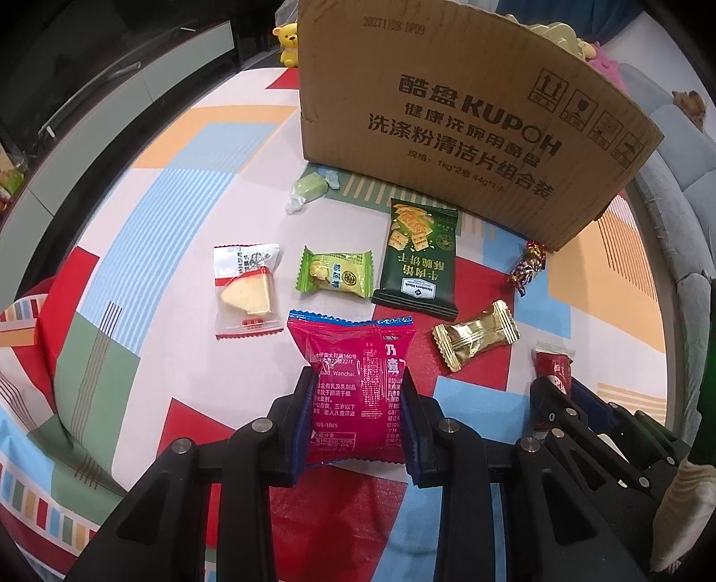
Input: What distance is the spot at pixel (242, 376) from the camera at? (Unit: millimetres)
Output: 148 mm
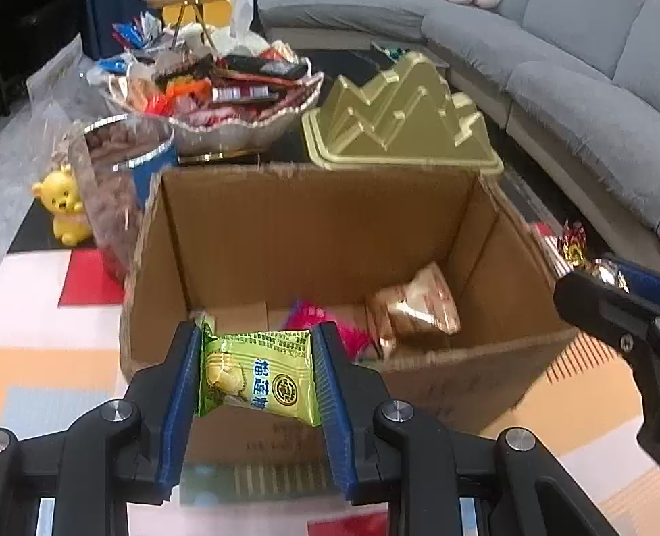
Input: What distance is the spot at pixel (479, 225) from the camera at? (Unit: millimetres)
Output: 300 mm
